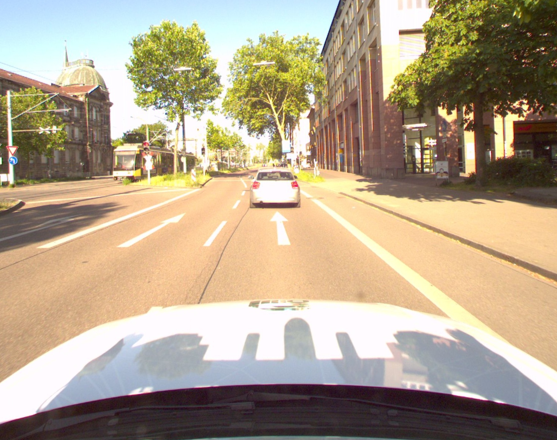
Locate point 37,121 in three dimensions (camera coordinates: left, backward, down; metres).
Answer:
(30.86, -45.45, -12.36)

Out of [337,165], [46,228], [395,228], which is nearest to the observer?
[395,228]

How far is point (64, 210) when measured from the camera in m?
12.9

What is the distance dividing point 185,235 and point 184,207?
18.2ft

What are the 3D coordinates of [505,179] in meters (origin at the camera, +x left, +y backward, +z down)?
(-9.81, -15.95, -1.78)

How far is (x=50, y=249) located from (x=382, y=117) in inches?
936

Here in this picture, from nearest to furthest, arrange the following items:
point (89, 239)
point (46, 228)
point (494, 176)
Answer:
point (89, 239) → point (46, 228) → point (494, 176)

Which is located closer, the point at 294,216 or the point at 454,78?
the point at 294,216

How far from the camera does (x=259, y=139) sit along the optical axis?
70.8m

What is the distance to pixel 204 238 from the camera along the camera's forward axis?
7.74 metres

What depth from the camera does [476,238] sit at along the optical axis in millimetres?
6923

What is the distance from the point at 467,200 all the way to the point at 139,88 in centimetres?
2807

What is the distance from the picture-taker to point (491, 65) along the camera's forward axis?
39.2 feet

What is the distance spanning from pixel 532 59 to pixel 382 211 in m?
7.58

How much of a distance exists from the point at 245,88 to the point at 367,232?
41696mm

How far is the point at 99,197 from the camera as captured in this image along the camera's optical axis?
17852mm

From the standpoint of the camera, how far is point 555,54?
8887mm

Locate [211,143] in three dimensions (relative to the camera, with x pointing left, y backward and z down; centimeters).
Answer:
(1074, -5733, -1207)

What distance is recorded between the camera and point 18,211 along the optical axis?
1263cm

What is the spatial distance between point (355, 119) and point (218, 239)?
3388 cm

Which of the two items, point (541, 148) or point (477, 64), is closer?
point (477, 64)

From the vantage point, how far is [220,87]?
96.2 ft

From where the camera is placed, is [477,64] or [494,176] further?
[494,176]
